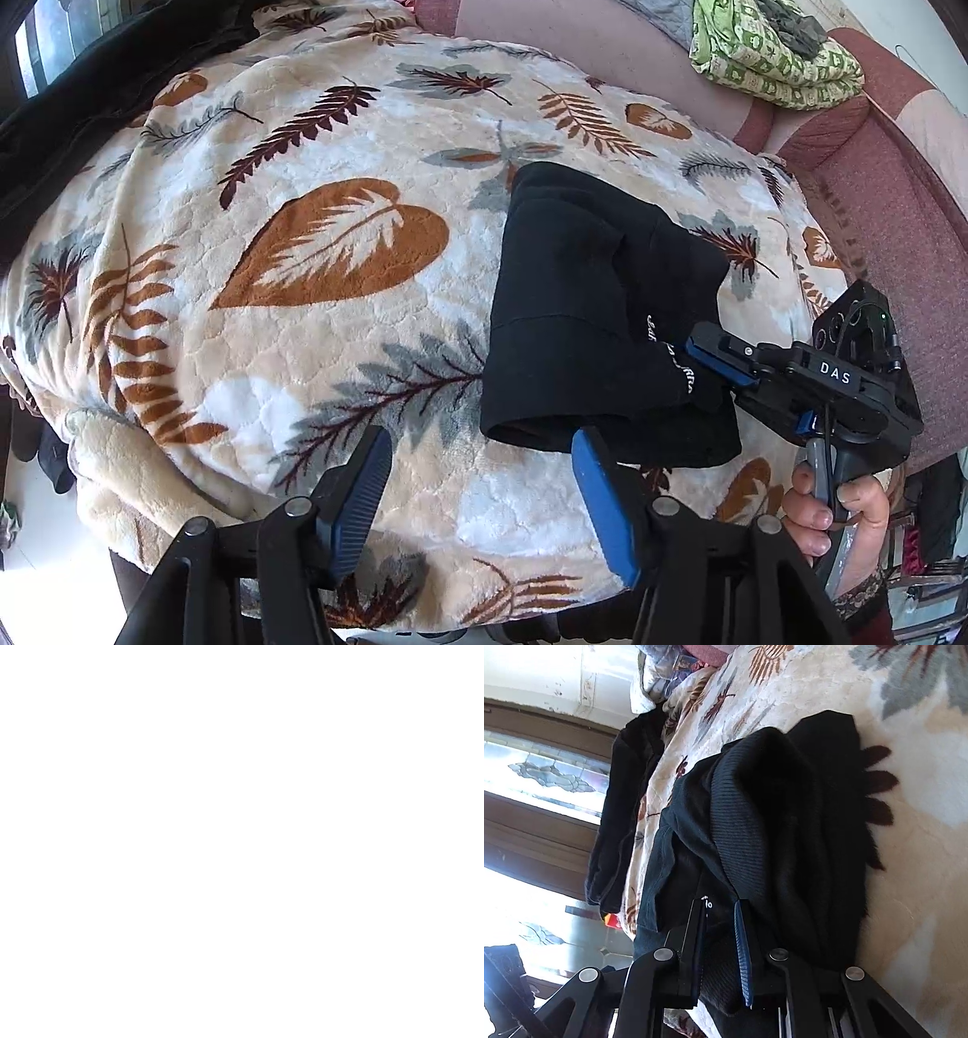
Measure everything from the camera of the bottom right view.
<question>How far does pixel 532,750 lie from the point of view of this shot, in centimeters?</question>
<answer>100.8 cm</answer>
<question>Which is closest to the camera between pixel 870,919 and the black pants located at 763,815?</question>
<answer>pixel 870,919</answer>
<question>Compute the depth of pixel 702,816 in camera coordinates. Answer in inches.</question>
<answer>5.2 in</answer>
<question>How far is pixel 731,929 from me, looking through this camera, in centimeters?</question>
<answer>11.6 cm</answer>
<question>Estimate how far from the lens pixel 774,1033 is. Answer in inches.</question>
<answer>3.1 in</answer>
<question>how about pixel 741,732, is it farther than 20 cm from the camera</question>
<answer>yes</answer>
